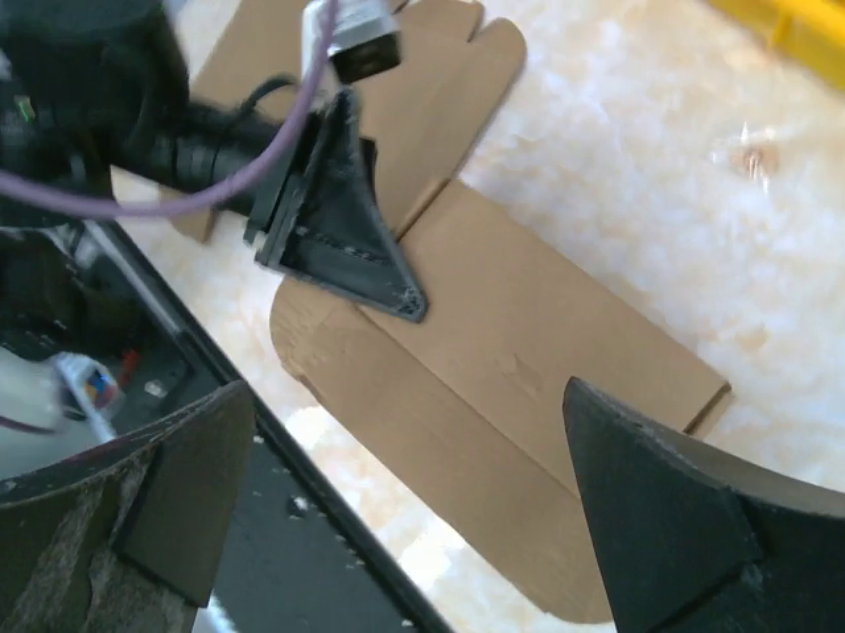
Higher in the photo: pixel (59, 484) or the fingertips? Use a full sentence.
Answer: In the photo, the fingertips appear higher than pixel (59, 484).
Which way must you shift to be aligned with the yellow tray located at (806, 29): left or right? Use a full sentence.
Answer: To line up with the yellow tray, the gripper must shift right.
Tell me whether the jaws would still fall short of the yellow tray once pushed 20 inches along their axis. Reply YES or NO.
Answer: NO
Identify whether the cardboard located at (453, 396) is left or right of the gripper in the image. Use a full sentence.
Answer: The cardboard located at (453, 396) lies to the gripper's right.
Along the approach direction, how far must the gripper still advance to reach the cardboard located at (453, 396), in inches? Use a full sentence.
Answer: For the fingertips to be even with the cardboard located at (453, 396), the arm must advance 2.3 inches.
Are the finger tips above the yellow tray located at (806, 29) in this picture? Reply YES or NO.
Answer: NO.
